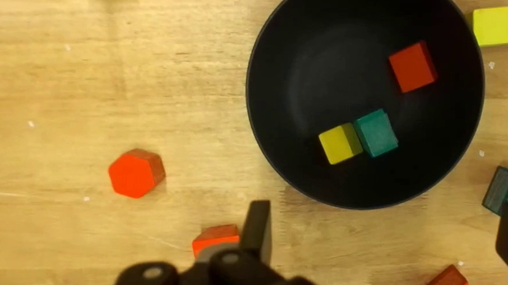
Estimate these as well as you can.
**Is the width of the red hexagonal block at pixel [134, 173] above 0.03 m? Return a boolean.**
true

